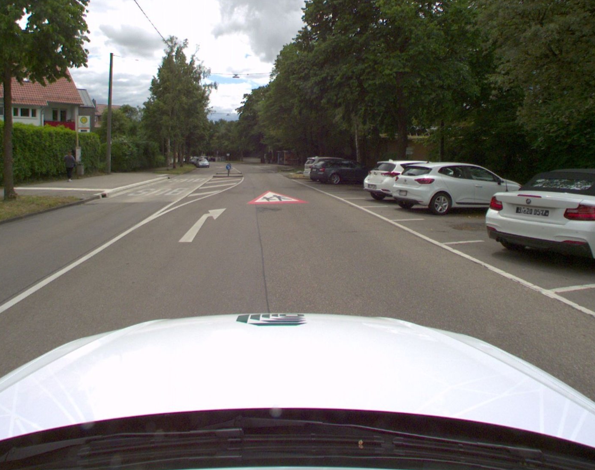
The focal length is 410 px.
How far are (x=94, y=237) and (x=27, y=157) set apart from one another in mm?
14749

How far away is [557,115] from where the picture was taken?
1826cm

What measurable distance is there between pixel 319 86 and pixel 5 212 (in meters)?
15.2

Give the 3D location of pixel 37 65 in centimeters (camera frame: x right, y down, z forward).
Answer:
(-817, -518, 1169)

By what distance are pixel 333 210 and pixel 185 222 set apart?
170 inches

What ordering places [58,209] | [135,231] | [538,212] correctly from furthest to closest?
[58,209] → [135,231] → [538,212]

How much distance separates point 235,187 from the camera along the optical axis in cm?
2133

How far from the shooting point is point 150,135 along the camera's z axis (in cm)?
4180

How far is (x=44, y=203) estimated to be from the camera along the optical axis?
12.2 m

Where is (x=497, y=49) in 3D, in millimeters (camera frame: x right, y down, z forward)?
(5102, -4688, 10366)

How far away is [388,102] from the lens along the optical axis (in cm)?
2380

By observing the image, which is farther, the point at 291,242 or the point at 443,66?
the point at 443,66

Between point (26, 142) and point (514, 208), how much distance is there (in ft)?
68.0

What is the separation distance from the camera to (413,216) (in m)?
11.2

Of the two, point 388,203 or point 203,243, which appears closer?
point 203,243

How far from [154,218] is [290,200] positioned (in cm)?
560

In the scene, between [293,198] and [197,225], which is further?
[293,198]

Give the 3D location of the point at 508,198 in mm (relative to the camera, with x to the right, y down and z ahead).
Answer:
(3224, -599, 6688)

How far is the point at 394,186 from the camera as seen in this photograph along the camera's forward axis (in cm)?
1267

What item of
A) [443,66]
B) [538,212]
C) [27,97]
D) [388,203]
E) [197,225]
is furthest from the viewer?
[27,97]

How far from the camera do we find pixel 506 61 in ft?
39.3

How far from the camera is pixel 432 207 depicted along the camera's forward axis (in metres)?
11.6

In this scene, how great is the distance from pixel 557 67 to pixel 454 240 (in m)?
5.95
